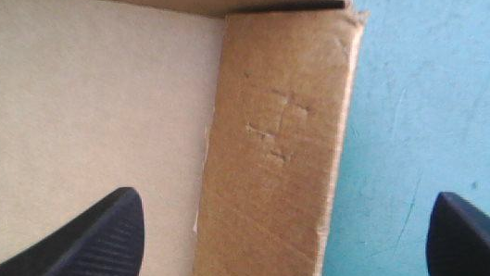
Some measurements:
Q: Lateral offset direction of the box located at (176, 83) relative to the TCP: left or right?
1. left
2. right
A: 1.
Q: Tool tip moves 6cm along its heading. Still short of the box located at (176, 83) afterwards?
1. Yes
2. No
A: 1.
